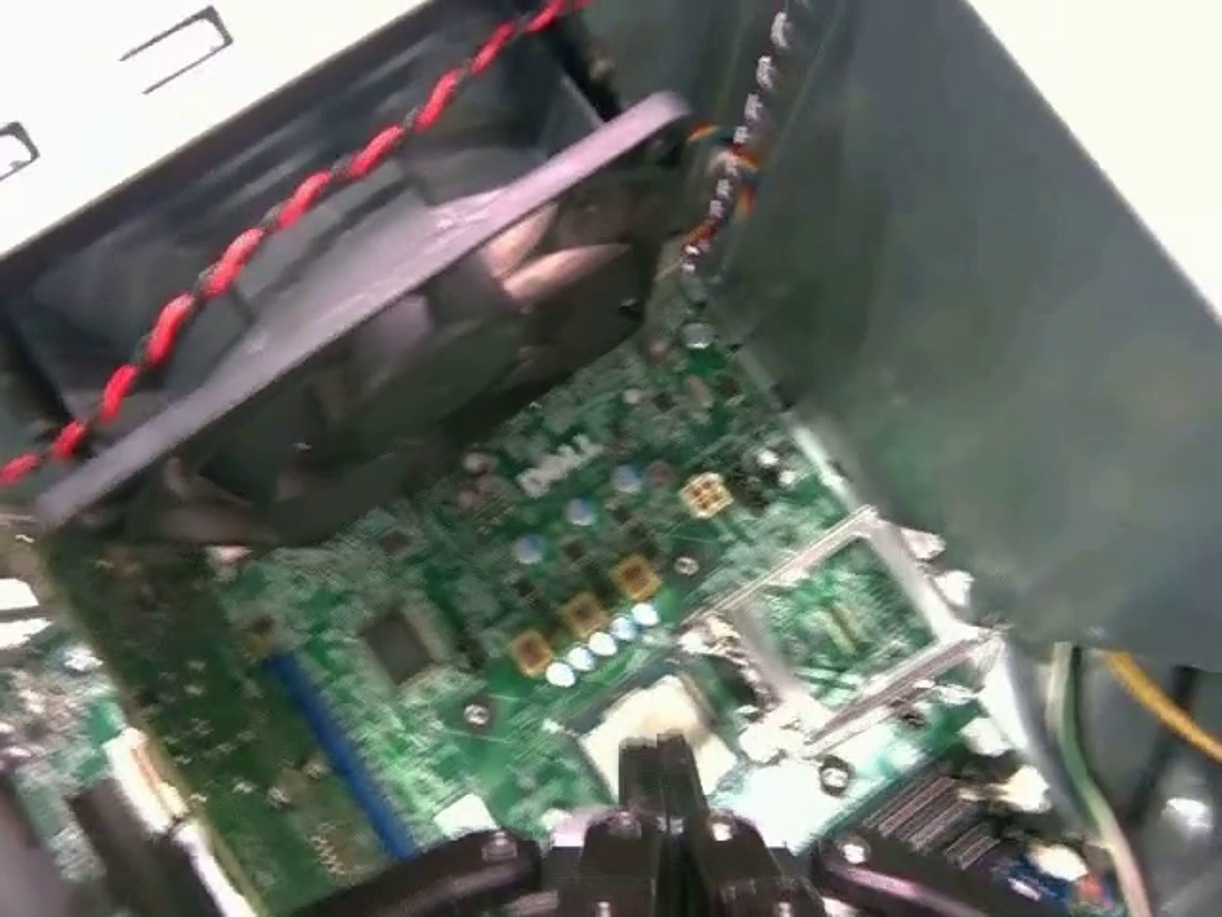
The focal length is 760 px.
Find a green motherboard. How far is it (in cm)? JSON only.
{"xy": [527, 616], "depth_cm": 22.3}
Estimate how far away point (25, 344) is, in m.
0.09
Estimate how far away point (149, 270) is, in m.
0.09
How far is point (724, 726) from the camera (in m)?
0.22
